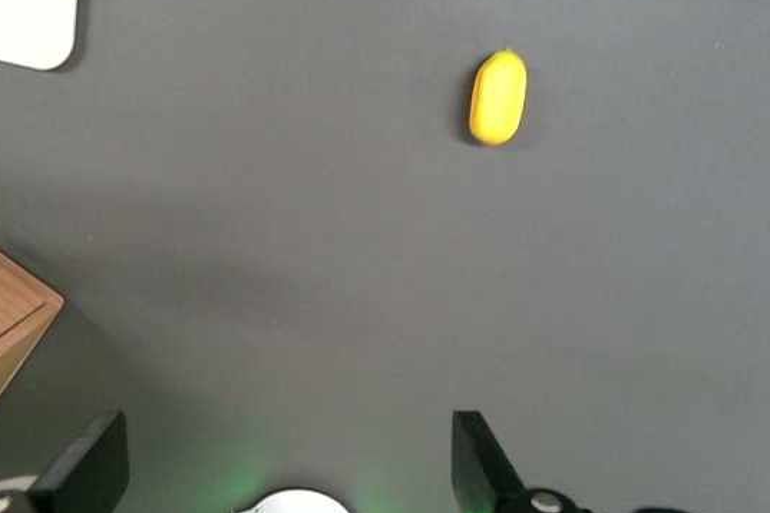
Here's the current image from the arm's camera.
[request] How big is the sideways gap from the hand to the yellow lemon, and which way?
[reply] I need to move sideways to line up with the yellow lemon, and the move is 17.2 cm right.
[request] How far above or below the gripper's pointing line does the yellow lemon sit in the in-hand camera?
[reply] The vertical component of the yellow lemon's offset from the gripper axis, in the wrist image, is 13.1 cm up.
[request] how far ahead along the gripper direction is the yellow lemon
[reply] The forward distance from the fingertips along the tool axis to the yellow lemon is 36.3 cm.
